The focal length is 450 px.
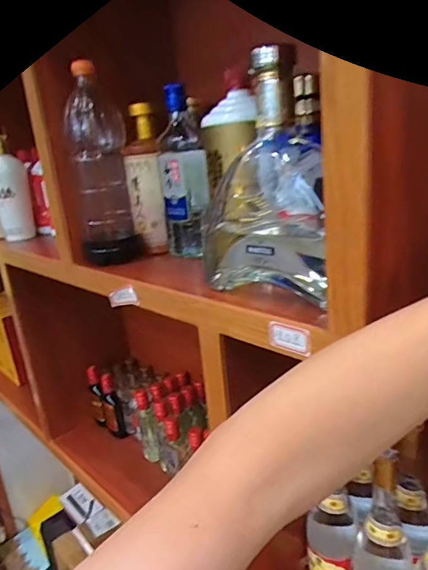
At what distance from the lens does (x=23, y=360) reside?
1.28m

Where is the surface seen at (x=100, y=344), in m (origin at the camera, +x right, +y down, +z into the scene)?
(-0.322, 0.168, 1.254)

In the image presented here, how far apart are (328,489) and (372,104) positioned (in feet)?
0.78

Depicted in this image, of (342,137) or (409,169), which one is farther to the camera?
(409,169)

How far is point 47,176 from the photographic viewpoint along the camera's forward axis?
0.67 meters

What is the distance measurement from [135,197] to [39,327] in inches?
22.22

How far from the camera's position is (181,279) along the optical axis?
2.238ft

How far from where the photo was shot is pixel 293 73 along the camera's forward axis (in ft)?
1.35

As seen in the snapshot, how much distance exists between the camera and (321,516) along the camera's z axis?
0.64m

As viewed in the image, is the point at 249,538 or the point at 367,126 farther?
the point at 367,126

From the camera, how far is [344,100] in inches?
11.94

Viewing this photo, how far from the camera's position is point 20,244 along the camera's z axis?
3.205ft

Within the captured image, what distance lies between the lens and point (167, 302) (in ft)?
1.68

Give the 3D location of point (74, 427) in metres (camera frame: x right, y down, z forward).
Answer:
(-0.342, 0.349, 1.085)

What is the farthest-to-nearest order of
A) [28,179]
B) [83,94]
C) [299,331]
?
[28,179]
[83,94]
[299,331]

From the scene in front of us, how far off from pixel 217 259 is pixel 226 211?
0.177ft

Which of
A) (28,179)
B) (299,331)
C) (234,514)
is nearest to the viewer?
(234,514)

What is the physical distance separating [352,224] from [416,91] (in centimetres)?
12.1

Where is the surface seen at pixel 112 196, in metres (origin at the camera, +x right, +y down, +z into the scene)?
(-0.159, -0.138, 0.701)

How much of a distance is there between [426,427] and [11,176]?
0.94m

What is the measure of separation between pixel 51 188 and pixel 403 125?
1.733ft

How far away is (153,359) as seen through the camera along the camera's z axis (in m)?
1.23

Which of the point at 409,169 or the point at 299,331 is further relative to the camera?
the point at 299,331
